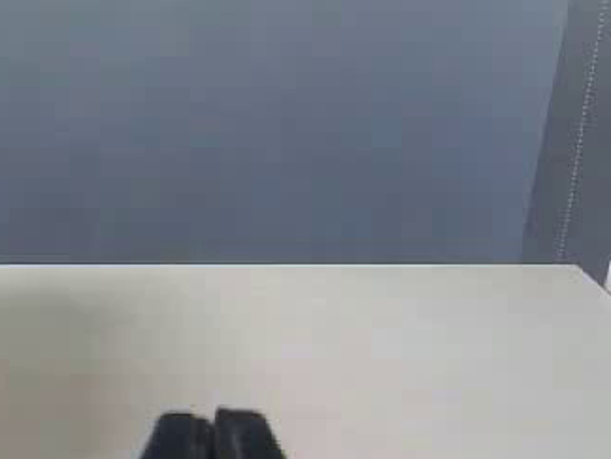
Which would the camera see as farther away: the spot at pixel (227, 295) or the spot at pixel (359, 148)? spot at pixel (359, 148)
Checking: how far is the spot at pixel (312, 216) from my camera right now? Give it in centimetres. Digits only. 101.8
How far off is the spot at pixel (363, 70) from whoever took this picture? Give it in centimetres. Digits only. 96.1
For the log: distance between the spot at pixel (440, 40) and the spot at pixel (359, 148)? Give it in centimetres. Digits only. 13.6
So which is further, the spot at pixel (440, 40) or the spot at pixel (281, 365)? spot at pixel (440, 40)
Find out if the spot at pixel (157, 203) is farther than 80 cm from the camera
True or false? true
